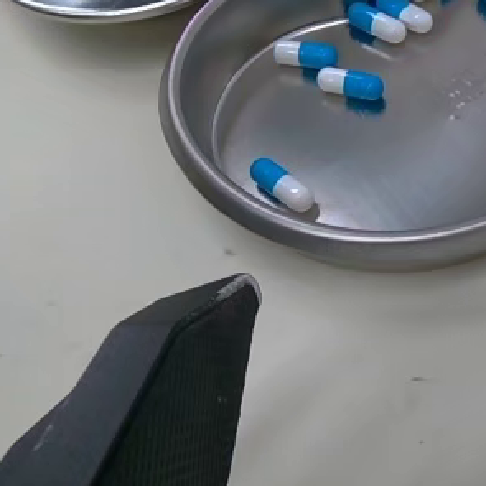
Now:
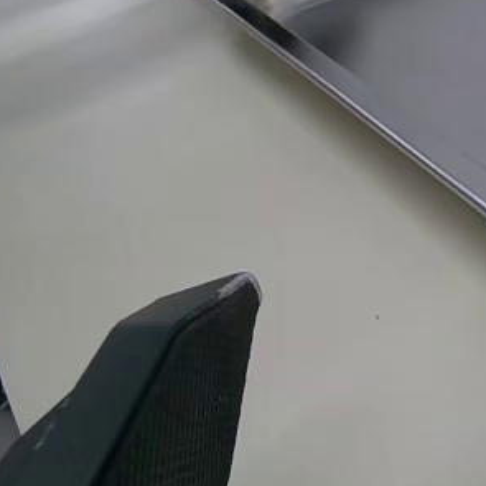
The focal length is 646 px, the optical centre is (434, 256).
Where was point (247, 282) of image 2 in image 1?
on the gripper
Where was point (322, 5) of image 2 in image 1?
out of view
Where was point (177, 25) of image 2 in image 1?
out of view
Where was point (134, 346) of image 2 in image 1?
on the gripper
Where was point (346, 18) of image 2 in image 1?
out of view
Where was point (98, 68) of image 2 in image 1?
out of view
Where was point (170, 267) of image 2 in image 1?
out of view
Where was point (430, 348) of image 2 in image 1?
out of view
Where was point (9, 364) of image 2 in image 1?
out of view
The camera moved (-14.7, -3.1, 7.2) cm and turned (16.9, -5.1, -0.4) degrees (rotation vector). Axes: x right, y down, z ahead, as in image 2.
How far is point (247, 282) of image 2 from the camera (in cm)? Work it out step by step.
In image 1: it moves with the camera, so can't triangulate
Estimated depth ≈ 9.8 cm
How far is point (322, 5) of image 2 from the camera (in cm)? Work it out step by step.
In image 1: out of view, so can't triangulate
Estimated depth ≈ 32.2 cm
